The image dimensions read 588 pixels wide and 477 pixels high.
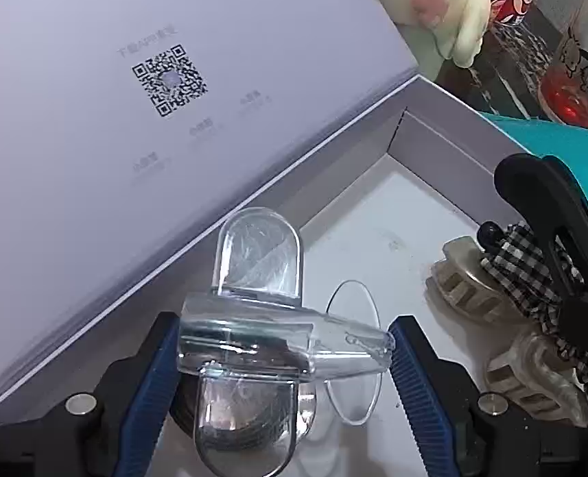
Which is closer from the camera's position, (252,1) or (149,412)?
(149,412)

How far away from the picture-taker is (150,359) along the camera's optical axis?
3.65 inches

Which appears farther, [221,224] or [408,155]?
[408,155]

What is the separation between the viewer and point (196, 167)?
12.1 cm

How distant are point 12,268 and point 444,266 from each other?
0.158 metres

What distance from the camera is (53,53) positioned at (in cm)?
9.9

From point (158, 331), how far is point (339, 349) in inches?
1.83

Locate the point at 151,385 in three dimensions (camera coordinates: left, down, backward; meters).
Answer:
(0.032, 0.034, -0.087)

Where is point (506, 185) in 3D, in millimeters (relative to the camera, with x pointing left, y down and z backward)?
(-73, -17, -131)

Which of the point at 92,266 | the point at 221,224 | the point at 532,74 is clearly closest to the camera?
the point at 92,266

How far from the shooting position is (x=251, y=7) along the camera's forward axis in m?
0.132

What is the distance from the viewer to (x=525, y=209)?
0.422 ft

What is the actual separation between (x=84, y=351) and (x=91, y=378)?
0.064 ft

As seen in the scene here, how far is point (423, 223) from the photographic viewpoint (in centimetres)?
20.2

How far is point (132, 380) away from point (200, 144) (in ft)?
0.233

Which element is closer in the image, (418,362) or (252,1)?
(418,362)

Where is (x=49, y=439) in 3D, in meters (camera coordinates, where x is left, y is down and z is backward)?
(0.045, 0.038, -0.063)

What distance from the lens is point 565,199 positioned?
11.5cm

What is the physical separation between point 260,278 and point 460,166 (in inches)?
5.11

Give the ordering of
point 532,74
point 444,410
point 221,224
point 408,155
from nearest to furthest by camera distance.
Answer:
point 444,410
point 221,224
point 408,155
point 532,74

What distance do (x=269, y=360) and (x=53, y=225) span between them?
67 millimetres

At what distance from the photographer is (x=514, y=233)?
143 millimetres

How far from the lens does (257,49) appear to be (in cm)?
13.3
